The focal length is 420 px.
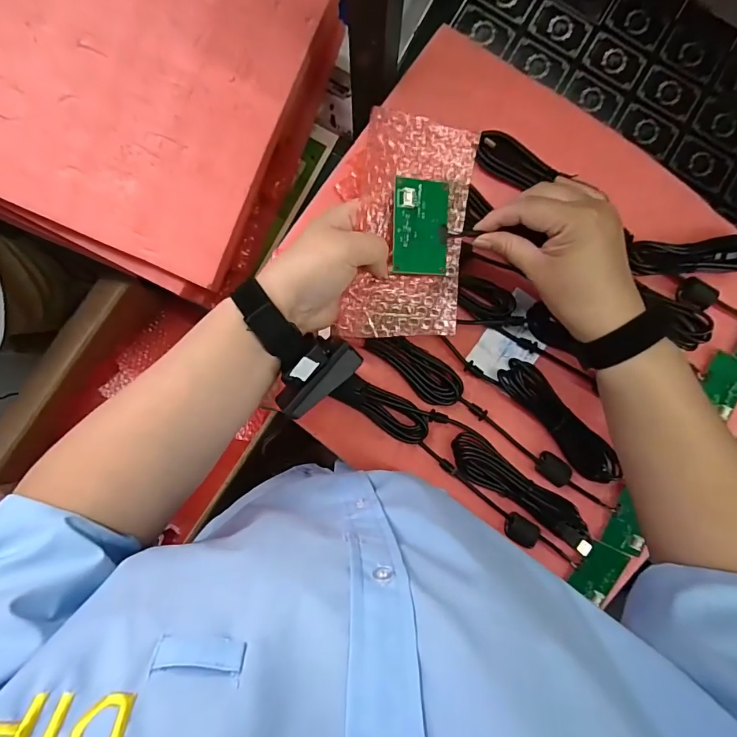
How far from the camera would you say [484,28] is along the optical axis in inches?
24.22

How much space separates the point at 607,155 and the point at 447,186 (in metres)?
0.227

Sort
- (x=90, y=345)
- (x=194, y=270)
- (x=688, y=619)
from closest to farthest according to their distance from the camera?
1. (x=688, y=619)
2. (x=194, y=270)
3. (x=90, y=345)

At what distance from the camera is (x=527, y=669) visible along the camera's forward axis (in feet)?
0.613

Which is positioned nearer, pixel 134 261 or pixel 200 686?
pixel 200 686

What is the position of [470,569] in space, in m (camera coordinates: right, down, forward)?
(0.057, 0.112, 0.236)

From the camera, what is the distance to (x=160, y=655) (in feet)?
0.555

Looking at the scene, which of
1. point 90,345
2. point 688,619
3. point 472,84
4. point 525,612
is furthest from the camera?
point 90,345

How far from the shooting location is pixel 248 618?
0.613ft

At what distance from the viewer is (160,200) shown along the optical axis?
48.1 centimetres

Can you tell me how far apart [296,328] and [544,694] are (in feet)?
0.792

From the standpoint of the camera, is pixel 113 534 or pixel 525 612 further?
pixel 113 534

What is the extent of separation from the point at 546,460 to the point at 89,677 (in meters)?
0.388

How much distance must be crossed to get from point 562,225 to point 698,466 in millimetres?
187

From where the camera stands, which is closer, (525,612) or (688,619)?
(525,612)

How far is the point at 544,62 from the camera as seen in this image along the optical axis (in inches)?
24.29

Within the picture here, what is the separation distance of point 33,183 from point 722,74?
0.925m

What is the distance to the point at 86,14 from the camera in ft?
1.511

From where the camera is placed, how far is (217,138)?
1.579 feet

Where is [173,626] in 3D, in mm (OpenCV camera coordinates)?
(-84, 111, 181)

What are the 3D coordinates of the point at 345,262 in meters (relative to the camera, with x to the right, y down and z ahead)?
(-0.016, -0.072, 0.285)

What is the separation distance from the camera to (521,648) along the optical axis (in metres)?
0.195

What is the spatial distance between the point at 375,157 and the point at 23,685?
33.3cm
